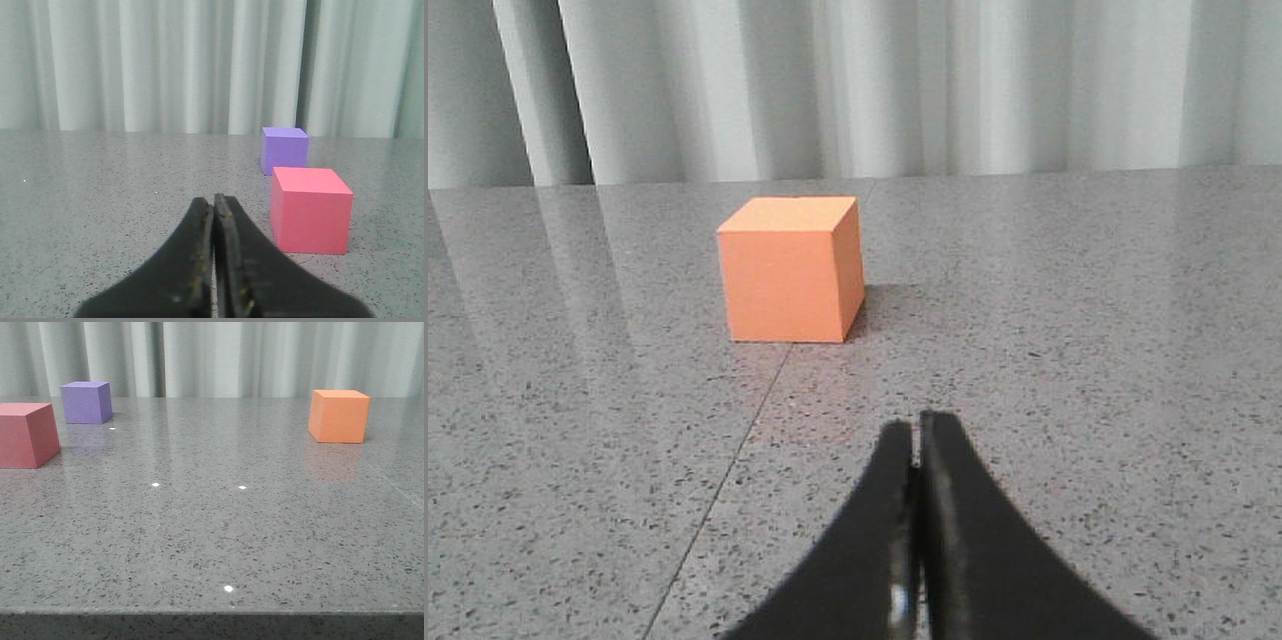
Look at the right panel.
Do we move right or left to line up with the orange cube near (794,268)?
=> left
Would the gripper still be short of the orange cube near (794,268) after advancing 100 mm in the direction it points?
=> yes
